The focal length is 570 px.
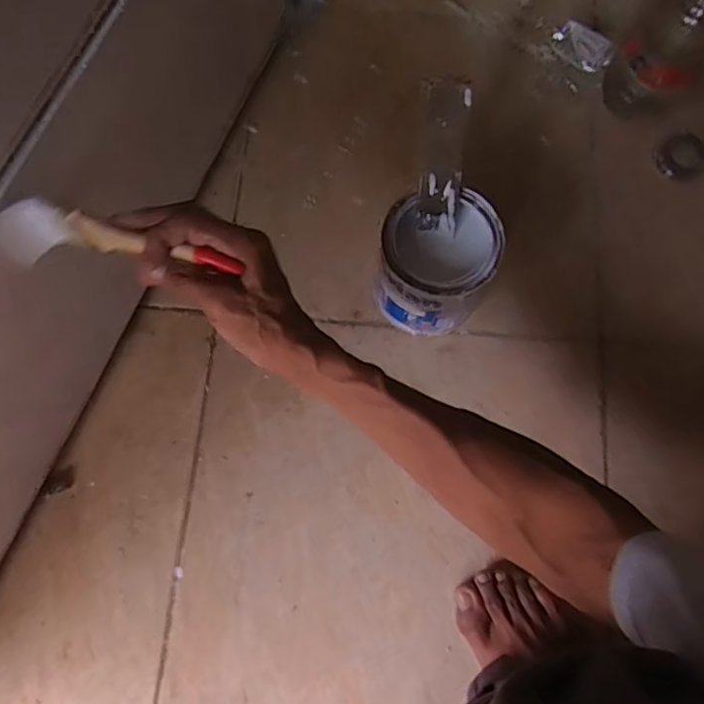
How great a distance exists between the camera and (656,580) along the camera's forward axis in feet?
0.926

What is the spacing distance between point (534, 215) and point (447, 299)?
207mm

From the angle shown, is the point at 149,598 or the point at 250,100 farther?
the point at 250,100

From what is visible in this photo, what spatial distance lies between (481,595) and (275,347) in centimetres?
30.5

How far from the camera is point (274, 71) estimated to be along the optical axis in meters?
0.688

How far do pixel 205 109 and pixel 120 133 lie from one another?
0.340 ft

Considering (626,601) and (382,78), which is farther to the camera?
(382,78)

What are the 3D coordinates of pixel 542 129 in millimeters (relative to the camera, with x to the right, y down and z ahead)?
(216, -252, 648)

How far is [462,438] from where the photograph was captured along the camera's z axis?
371 millimetres

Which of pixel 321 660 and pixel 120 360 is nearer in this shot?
pixel 321 660

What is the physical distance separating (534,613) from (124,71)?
2.037ft

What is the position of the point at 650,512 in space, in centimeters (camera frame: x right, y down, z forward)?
(29.0, 15.6, 55.7)

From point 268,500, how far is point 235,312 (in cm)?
25.1

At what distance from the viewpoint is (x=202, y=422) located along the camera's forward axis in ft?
1.866

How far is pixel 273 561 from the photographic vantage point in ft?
1.751

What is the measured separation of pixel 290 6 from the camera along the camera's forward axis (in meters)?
0.682

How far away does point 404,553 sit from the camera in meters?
0.540

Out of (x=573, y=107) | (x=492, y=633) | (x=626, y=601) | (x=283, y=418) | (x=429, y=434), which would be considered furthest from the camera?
(x=573, y=107)

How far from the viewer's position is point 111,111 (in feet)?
1.776

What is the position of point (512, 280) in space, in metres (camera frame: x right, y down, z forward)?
(0.170, -0.076, 0.608)

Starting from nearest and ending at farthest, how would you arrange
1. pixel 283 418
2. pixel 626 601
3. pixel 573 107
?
pixel 626 601 < pixel 283 418 < pixel 573 107

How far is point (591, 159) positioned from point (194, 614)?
643 millimetres

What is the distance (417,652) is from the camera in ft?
1.682
